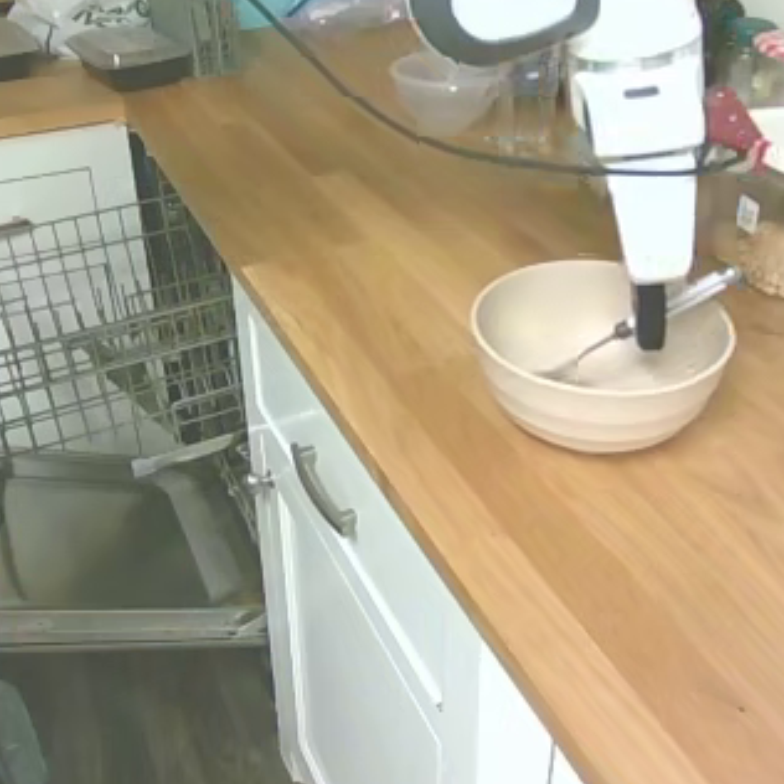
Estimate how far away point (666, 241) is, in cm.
55.9
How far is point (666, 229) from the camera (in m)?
0.556
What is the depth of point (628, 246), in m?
0.564
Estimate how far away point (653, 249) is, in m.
0.562
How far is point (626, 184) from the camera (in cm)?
55.2
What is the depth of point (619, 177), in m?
0.553
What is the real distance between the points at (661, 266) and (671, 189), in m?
0.047
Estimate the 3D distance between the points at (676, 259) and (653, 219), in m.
0.029
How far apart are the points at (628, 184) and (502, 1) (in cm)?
12.7
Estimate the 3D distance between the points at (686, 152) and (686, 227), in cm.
4.3
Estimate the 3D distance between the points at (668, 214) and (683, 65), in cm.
9.4
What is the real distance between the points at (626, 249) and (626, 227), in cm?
1.4
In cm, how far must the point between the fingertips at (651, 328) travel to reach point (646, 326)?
1.4
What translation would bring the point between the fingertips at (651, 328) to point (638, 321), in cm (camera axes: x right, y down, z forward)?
-1.3, -0.6, -1.5
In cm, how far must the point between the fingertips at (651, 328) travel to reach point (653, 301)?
3.5
